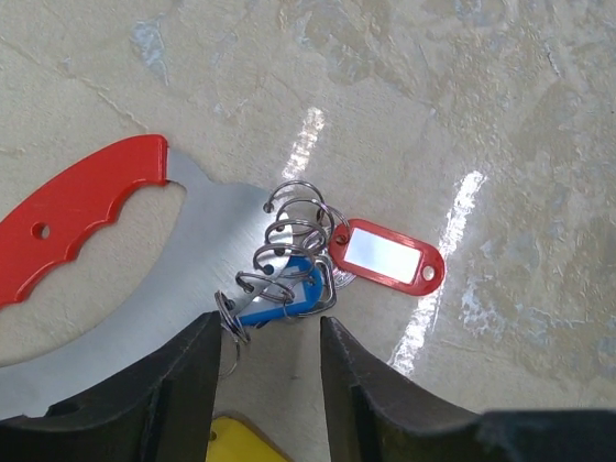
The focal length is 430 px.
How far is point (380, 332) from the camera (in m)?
0.175
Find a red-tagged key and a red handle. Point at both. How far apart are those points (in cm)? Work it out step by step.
Red-tagged key: pixel (375, 253), depth ≈ 17.4 cm
Red handle: pixel (42, 234), depth ≈ 17.2 cm
Offset across the image ≈ 13.5 cm
Depth offset = 17.4 - 17.2 = 0.2 cm
Distance = √(offset across the image² + depth offset²) = √(13.5² + 0.2²) = 13.5 cm
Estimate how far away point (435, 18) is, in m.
0.182
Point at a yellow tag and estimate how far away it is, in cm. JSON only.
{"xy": [240, 460], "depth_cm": 16.6}
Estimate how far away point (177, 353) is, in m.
0.104
